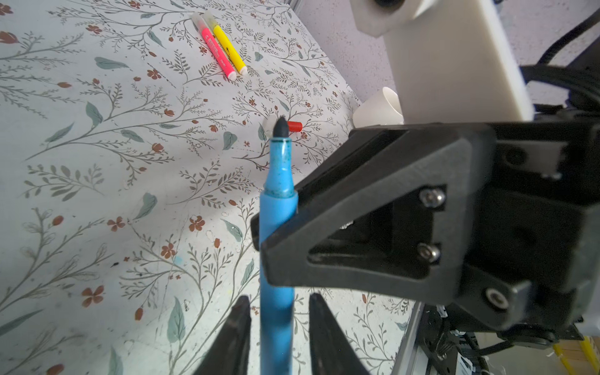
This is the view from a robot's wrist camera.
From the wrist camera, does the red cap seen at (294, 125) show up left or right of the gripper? right
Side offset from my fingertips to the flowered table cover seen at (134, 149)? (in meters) 0.157 meters to the left
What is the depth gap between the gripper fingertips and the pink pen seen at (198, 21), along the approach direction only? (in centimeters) 38.3 centimeters
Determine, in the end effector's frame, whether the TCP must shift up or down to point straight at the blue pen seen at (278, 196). up
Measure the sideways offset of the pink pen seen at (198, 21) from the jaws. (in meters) 0.138 meters to the left
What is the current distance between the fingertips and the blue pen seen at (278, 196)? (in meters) 0.048 meters
